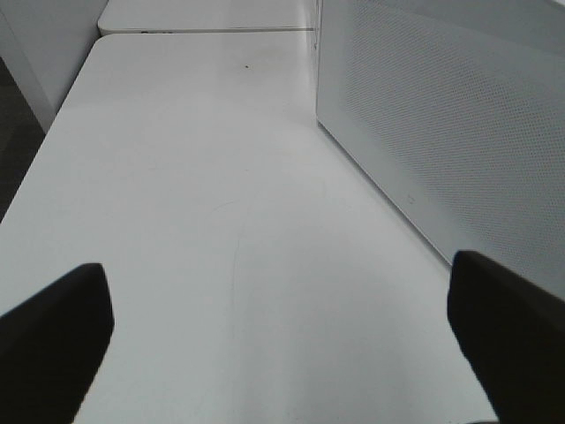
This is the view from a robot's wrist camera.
The vector from the dotted white panel located at 440,115 to point 177,292 has a length of 27.5 cm.
As the crow flies, point 196,92 to point 244,67 is 8.6 cm.
The dotted white panel located at 440,115 has a depth from the camera of 34.9 cm.
Straight-line distance, point 283,101 to point 554,252: 37.9 cm.
Of the two, point 283,101 and point 554,252, the one nearest the camera is point 554,252.
The camera sees point 244,67 at a depth of 64.2 cm.
From where the picture was taken, point 210,213 is about 46.2 cm away.
From the lens, point 196,92 is about 60.4 cm away.
